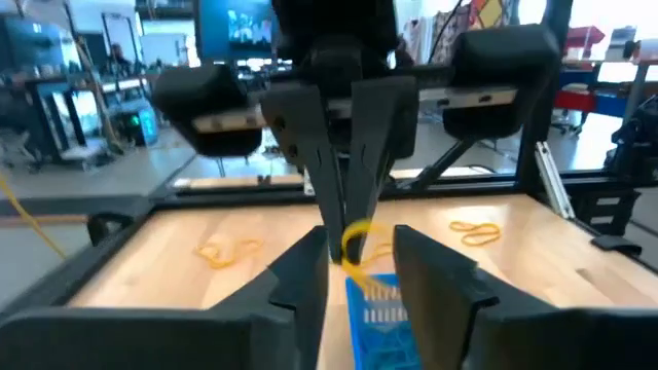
Which way and how far, horizontally and vertically, to line the fingers up with the blue basket at x=380, y=328 in m?
Right 0.039 meters, down 0.189 meters
Estimate how much forward motion is left before the fingertips come level with the blue basket at x=380, y=328. Answer in m.
0.168 meters
